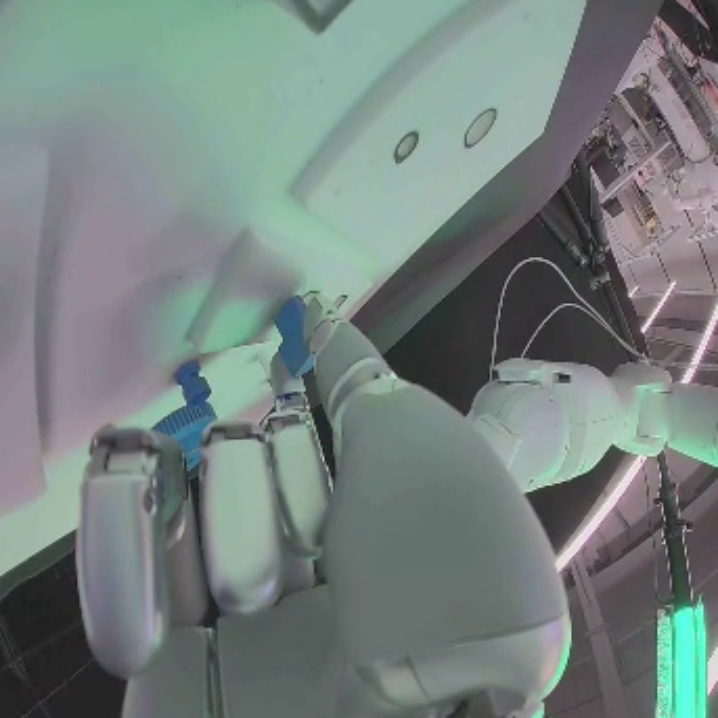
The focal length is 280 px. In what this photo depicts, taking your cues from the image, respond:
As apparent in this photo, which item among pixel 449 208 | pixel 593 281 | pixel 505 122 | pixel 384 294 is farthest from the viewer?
pixel 593 281

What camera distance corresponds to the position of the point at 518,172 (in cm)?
23.0

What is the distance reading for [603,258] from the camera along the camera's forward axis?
490 mm

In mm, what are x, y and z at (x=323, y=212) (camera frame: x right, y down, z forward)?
(-14, -47, 107)

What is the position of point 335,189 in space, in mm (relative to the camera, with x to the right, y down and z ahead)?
(-9, -52, 101)

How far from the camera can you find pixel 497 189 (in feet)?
0.764

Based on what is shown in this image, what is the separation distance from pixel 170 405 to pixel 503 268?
700 mm

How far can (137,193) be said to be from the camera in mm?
53

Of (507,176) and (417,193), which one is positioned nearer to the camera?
(417,193)

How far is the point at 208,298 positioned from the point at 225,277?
1.0 centimetres

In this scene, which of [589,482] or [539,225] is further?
[589,482]

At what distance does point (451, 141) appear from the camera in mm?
120

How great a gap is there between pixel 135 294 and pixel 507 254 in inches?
28.02

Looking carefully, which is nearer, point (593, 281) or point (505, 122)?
point (505, 122)

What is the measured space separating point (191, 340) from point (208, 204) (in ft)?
0.190

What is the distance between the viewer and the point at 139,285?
7.2 cm

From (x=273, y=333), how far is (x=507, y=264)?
647mm

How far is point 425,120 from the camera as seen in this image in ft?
0.323

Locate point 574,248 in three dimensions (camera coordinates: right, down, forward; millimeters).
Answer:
(496, -226, 535)

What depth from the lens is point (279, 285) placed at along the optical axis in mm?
128

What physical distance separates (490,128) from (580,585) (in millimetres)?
2937

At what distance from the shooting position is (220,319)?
0.113 metres

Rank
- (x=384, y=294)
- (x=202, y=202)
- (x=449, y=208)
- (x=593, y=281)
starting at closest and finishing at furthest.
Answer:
(x=202, y=202) < (x=449, y=208) < (x=384, y=294) < (x=593, y=281)
